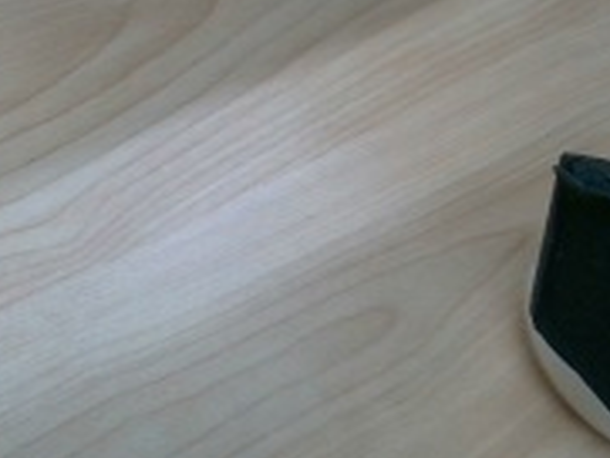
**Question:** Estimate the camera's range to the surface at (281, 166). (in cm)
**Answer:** 21.0 centimetres

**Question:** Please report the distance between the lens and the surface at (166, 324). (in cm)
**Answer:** 17.5 centimetres

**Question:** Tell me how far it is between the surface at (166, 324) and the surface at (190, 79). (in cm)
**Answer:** 8.5 centimetres

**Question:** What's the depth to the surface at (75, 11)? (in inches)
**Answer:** 9.1 inches

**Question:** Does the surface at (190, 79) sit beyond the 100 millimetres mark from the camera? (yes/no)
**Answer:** Yes

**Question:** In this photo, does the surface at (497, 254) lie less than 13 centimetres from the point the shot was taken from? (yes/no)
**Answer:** No

